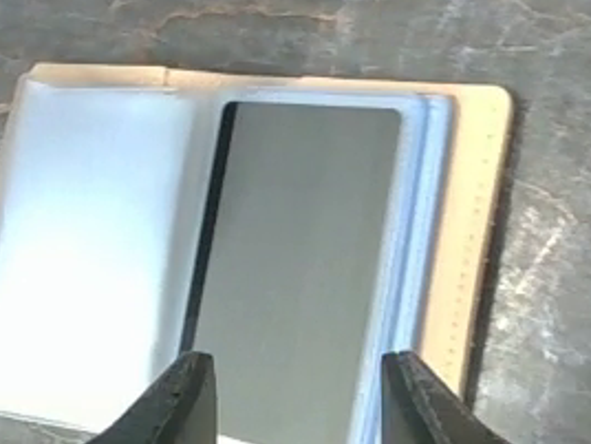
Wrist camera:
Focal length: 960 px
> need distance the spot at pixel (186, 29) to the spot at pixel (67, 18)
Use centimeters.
4.8 cm
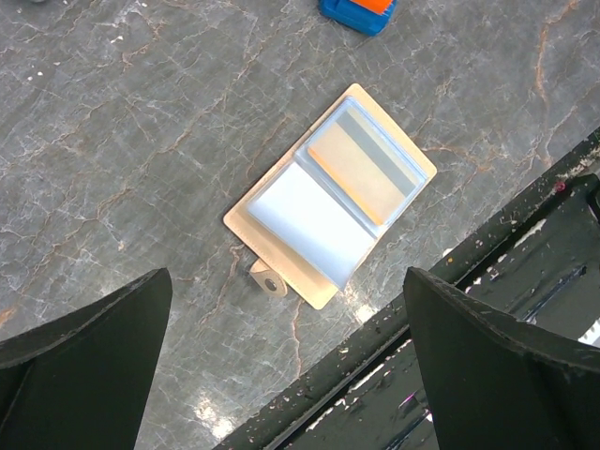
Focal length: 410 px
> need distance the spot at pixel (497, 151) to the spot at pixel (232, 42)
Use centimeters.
25.2 cm
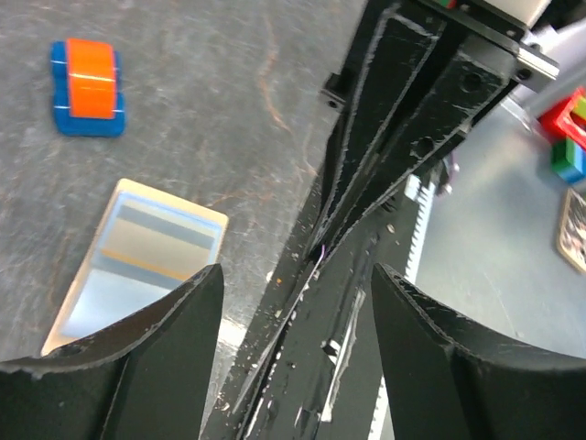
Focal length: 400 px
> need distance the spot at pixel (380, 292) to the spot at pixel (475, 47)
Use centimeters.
9.4 cm
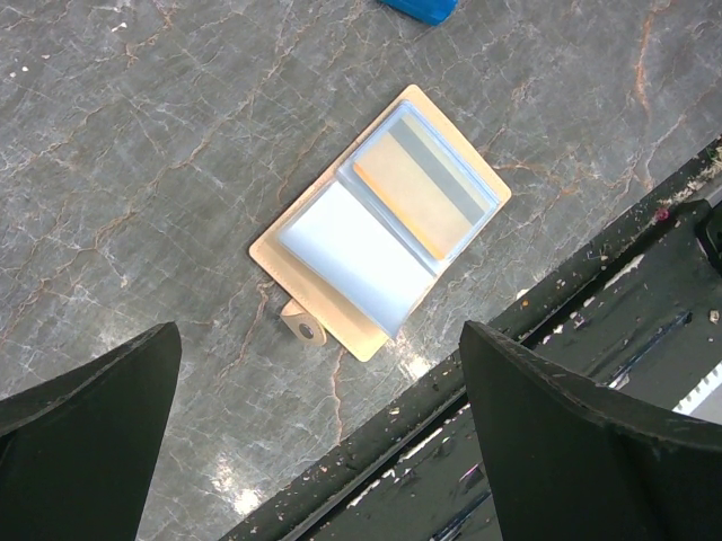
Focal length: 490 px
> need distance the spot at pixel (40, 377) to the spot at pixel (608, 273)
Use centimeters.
39.2 cm
